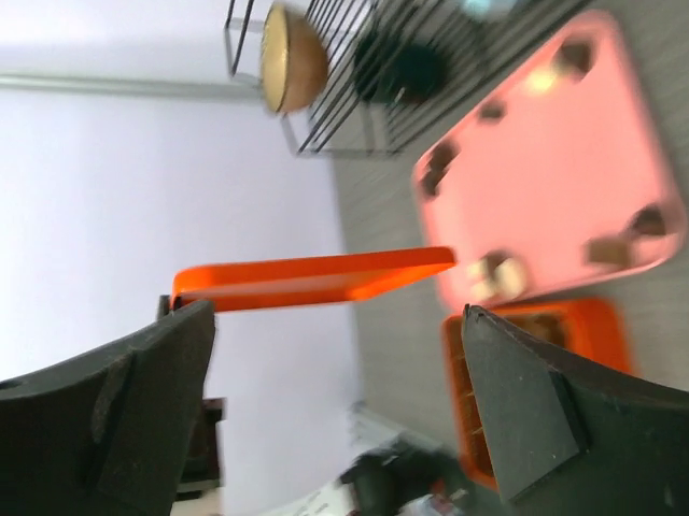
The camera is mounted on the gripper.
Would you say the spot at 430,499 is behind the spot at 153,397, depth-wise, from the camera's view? Yes.
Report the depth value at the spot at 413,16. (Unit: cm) 57 centimeters.
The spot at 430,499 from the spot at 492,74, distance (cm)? 61 centimeters.
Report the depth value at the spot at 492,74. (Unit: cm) 46 centimeters.
